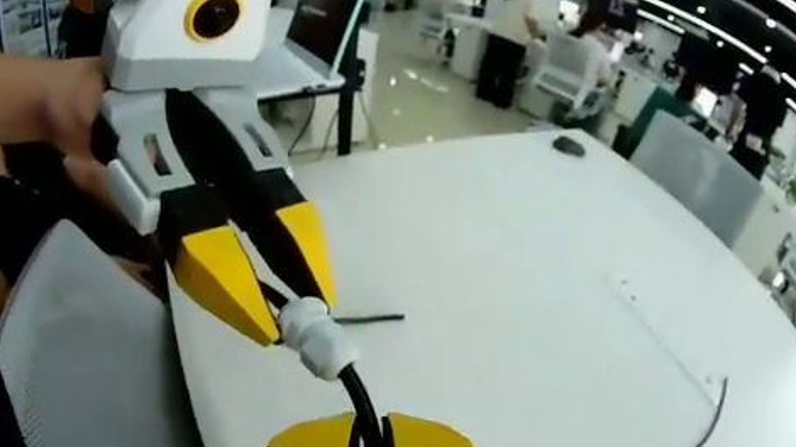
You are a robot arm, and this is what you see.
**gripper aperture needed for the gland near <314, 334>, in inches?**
0.7 in.

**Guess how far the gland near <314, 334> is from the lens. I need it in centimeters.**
11.4 cm.

